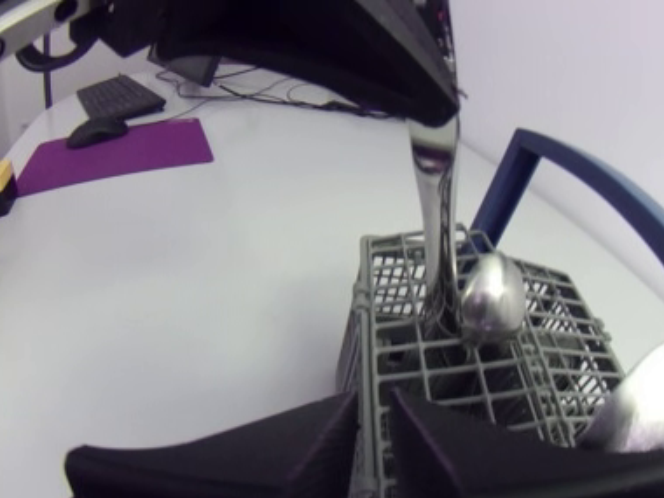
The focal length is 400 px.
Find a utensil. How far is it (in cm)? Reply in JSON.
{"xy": [493, 296], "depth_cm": 17.0}
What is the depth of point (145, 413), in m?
0.24
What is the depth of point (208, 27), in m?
0.09
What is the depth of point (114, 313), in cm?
29.6
